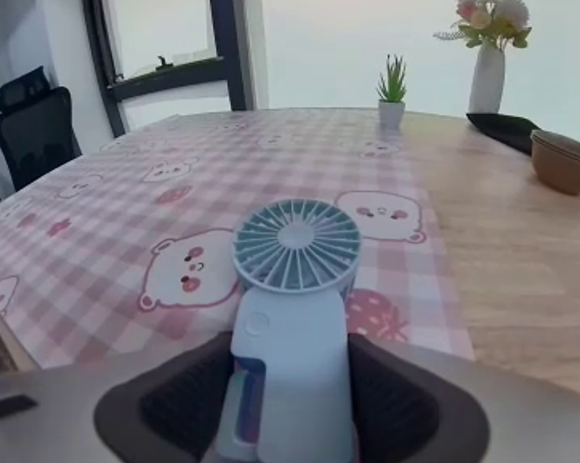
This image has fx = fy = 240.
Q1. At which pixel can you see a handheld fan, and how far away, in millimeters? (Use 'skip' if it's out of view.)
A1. x=295, y=290, 102 millimeters

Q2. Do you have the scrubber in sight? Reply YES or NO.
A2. NO

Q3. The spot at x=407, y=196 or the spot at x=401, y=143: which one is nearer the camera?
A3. The spot at x=407, y=196 is closer to the camera.

